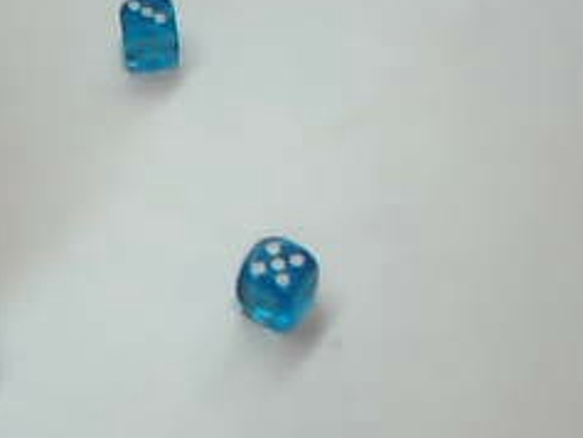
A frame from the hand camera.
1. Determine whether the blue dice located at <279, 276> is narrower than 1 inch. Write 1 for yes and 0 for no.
1
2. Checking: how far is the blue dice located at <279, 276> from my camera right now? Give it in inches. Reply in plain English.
7.7 inches, roughly.
